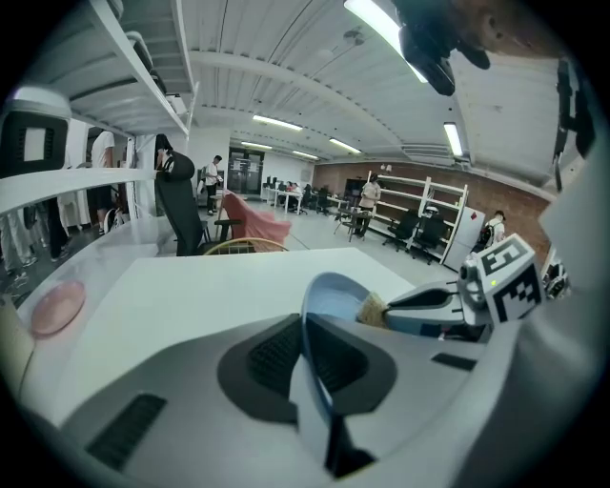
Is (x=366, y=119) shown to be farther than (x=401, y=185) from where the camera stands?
No

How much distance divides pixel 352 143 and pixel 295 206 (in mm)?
2992

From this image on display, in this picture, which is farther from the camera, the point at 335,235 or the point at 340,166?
the point at 340,166

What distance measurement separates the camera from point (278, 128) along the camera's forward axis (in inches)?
147.98

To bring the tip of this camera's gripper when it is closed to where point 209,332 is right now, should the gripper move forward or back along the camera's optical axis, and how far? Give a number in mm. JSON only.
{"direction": "forward", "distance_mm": 76}

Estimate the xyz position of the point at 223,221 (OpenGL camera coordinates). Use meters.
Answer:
(-0.680, 0.205, -1.130)

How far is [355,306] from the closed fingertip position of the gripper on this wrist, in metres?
0.110

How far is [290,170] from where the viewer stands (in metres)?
5.374

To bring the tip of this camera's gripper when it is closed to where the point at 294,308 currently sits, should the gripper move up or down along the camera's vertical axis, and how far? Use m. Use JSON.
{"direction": "down", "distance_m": 0.069}

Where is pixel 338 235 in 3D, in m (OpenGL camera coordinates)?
(0.855, 0.242, -3.502)

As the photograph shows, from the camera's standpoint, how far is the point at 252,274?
1.109 feet

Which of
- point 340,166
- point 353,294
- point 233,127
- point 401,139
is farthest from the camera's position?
point 340,166

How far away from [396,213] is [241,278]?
4.919 meters

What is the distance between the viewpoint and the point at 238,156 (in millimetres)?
4733

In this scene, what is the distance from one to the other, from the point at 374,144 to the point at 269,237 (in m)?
4.598

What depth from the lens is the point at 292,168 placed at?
5363mm

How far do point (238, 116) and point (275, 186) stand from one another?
2704mm

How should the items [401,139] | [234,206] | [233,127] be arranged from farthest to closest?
1. [233,127]
2. [401,139]
3. [234,206]

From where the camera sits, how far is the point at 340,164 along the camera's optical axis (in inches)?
208.48

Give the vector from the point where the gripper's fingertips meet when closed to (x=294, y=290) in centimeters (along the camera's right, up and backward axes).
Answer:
(-3.0, -4.7, -20.7)

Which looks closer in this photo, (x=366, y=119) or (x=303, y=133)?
(x=366, y=119)

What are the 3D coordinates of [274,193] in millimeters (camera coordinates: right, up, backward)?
(-1168, 2129, -5595)

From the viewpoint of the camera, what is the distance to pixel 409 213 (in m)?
3.319

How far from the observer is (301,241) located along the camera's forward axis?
276.2 cm

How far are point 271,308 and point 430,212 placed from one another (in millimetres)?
4488

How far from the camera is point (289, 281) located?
13.45 inches

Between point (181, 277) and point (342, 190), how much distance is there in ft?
19.259
